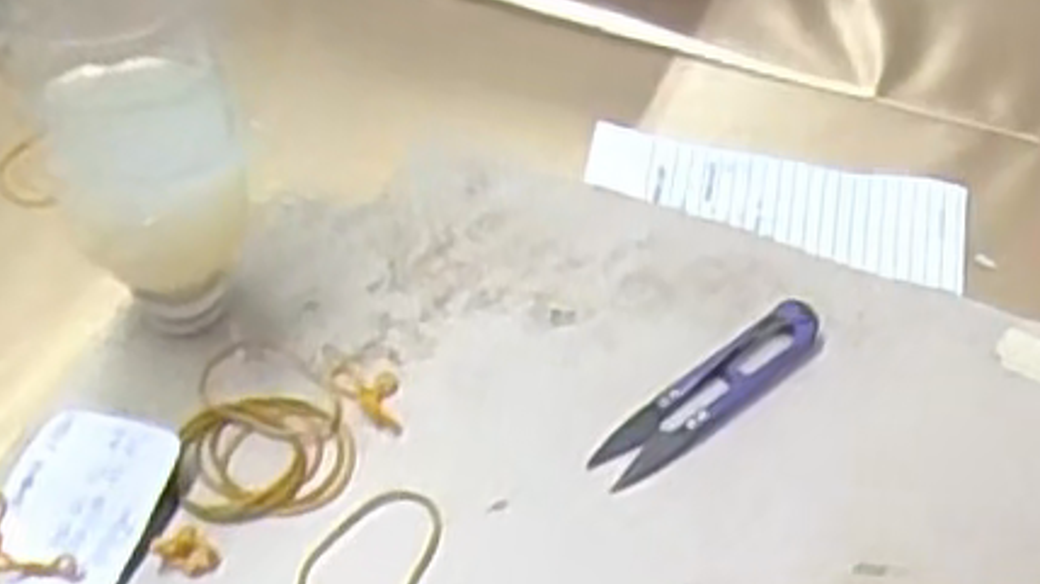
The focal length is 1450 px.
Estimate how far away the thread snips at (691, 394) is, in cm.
51.3
